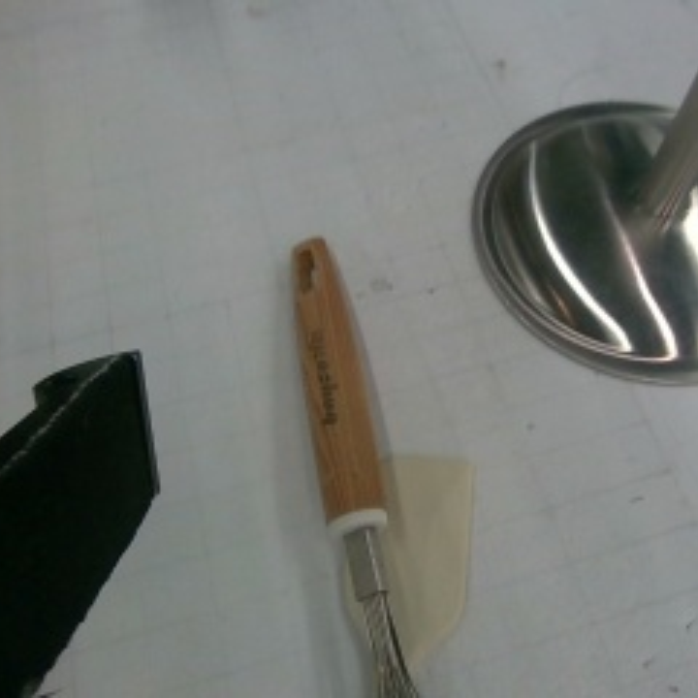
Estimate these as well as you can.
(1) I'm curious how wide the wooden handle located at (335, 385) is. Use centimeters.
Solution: It measures about 2.0 cm.
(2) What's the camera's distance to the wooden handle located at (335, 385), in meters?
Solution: Around 0.219 m.
